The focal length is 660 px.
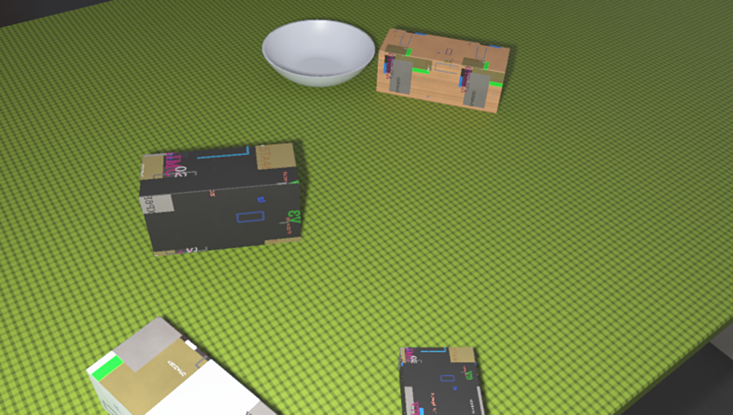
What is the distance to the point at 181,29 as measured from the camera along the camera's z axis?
3.682 feet

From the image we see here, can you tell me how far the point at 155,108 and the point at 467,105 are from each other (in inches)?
18.12

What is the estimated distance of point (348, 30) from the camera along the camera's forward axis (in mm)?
1069

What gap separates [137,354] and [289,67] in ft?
1.93

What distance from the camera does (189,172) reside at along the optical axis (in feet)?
2.35

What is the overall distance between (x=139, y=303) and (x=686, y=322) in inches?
23.32

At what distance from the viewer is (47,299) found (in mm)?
701

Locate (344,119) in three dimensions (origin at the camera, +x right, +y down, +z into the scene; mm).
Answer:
(-32, -128, 956)

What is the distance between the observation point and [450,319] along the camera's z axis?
70.5cm

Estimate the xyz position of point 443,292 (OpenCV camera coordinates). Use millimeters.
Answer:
(86, 95, 731)

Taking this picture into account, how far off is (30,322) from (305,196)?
339 millimetres

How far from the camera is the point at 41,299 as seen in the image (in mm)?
700

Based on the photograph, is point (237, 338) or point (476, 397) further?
point (237, 338)

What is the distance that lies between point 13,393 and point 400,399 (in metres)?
0.37

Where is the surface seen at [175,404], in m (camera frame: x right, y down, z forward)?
(-0.159, 0.164, 0.547)

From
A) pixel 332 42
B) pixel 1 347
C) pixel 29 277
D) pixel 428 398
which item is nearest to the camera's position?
pixel 428 398

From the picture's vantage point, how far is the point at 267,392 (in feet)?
2.08

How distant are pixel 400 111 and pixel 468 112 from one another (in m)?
0.10

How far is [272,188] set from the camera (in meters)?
0.71

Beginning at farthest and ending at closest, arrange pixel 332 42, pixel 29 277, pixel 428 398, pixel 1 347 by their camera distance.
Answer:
pixel 332 42
pixel 29 277
pixel 1 347
pixel 428 398

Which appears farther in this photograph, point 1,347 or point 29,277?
point 29,277

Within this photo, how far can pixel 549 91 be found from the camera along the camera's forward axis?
3.394ft

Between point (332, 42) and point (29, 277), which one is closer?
point (29, 277)
